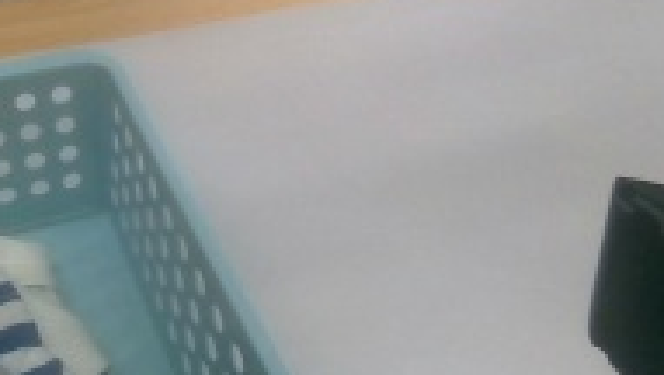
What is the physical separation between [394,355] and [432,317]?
2.8 centimetres

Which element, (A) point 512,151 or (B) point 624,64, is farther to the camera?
(B) point 624,64

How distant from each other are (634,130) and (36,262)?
12.91 inches

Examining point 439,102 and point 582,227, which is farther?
point 439,102

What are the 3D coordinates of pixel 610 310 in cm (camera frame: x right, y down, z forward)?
(3.2, 1.4, 9.7)

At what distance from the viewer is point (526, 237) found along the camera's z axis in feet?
1.239

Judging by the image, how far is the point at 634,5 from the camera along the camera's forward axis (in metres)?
0.548

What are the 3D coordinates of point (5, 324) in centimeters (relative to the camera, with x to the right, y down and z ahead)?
(-11.4, 4.9, 24.9)

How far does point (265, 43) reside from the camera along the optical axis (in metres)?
0.457

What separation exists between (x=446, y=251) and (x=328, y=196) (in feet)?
0.198

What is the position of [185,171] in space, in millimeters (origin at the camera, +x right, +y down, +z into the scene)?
(-73, -8, 372)

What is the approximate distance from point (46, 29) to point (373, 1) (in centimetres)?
21.6

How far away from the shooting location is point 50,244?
1.054ft

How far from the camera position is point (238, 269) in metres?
0.334

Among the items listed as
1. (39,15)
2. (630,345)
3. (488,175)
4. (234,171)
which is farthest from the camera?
(39,15)

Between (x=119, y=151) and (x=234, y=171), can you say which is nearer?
(x=119, y=151)

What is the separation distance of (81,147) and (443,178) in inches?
7.17

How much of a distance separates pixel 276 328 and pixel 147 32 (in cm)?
22.0

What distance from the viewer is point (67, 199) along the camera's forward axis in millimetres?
325

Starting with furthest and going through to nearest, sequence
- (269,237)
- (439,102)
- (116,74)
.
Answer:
(439,102)
(269,237)
(116,74)

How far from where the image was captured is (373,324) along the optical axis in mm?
327

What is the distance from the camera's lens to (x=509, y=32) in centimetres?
50.4

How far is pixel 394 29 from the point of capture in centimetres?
48.8
